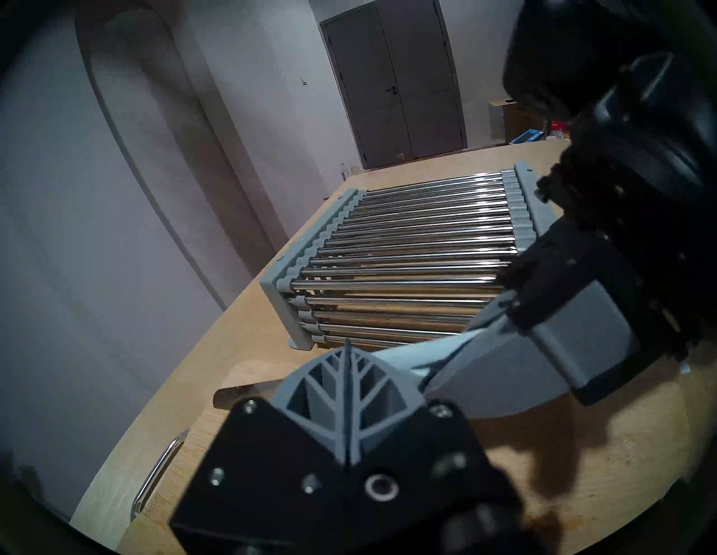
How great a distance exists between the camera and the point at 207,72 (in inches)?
57.45

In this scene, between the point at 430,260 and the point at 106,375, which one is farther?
the point at 106,375

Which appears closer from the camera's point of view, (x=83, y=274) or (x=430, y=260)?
(x=430, y=260)

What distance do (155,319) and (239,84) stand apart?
159.9 centimetres

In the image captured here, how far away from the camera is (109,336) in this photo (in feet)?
3.08

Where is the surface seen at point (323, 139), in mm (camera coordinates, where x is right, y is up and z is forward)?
(-328, 1640, 3196)

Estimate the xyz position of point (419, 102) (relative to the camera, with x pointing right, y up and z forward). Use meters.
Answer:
(0.926, 2.344, 3.468)

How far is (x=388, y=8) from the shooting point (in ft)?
9.39

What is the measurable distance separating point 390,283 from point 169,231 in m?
1.61

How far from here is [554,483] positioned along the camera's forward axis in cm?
11.0

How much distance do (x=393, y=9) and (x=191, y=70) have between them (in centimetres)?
291.8

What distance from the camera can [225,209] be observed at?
5.864 ft

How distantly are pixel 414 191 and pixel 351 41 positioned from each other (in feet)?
13.85

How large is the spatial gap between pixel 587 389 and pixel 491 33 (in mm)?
4267

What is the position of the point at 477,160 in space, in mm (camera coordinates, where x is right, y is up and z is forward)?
(298, 271, 610)

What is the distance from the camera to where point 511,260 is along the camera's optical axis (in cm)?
17.3

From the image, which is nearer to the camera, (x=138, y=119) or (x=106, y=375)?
(x=106, y=375)

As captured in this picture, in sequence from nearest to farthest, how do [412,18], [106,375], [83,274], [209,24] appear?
[83,274] → [106,375] → [209,24] → [412,18]

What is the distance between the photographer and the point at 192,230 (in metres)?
1.55

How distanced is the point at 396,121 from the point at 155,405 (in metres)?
4.25

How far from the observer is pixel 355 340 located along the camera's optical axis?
24.0 cm

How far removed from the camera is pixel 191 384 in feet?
0.92

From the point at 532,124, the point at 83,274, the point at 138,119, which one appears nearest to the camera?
the point at 83,274
